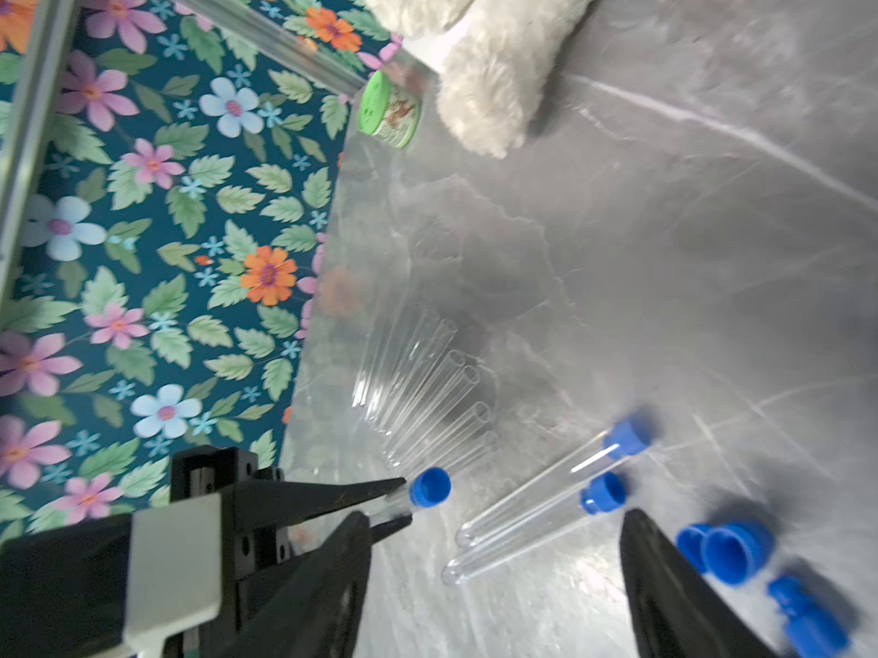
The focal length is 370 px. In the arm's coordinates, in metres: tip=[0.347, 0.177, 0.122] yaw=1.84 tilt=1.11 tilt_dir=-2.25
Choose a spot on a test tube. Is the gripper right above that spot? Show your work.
Test tube: pixel (623, 442)
Where the gripper would land: (680, 505)
Offset right in the image ~ -0.015 m
Offset up in the image ~ 0.025 m
Image right, in the arm's axes = (cos(yaw), sin(yaw)) = (cos(1.84), sin(1.84)) = (-0.266, 0.964)
Image up, in the arm's axes = (-sin(yaw), cos(yaw)) = (-0.964, -0.266)
Move = offset right * image right + offset up * image up = -0.015 * (-0.266, 0.964) + 0.025 * (-0.964, -0.266) = (-0.020, -0.021) m
Goal = tip + move = (0.347, 0.177) + (-0.020, -0.021) = (0.327, 0.156) m
Length of the move = sqrt((-0.020)**2 + (-0.021)**2) = 0.029 m
Lined up (within 0.02 m)? 0.029 >= 0.02, so no
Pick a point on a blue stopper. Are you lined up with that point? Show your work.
Blue stopper: pixel (604, 492)
Where the gripper would land: (680, 505)
Offset right in the image ~ -0.028 m
Offset up in the image ~ 0.005 m
Image right, in the arm's axes = (cos(yaw), sin(yaw)) = (cos(1.84), sin(1.84)) = (-0.266, 0.964)
Image up, in the arm's axes = (-sin(yaw), cos(yaw)) = (-0.964, -0.266)
Move = offset right * image right + offset up * image up = -0.028 * (-0.266, 0.964) + 0.005 * (-0.964, -0.266) = (0.003, -0.028) m
Goal = tip + move = (0.347, 0.177) + (0.003, -0.028) = (0.350, 0.149) m
Length of the move = sqrt(0.003**2 + (-0.028)**2) = 0.028 m
Lined up (within 0.02 m)? 0.028 >= 0.02, so no
